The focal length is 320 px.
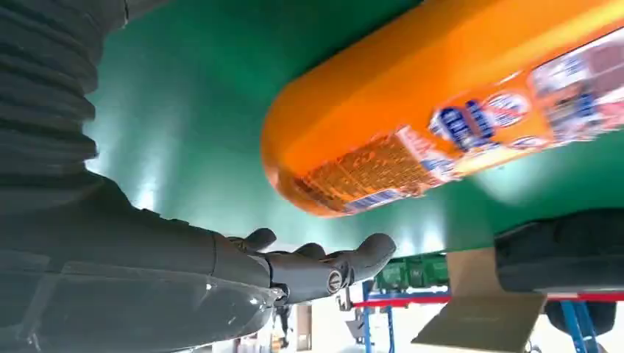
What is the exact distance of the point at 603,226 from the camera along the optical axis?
447 mm

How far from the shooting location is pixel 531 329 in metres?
0.547

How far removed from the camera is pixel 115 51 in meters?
0.176

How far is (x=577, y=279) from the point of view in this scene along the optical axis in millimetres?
486

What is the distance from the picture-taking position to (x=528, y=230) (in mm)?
542

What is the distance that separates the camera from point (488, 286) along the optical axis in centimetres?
71.9

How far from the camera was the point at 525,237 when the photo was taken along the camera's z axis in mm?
546
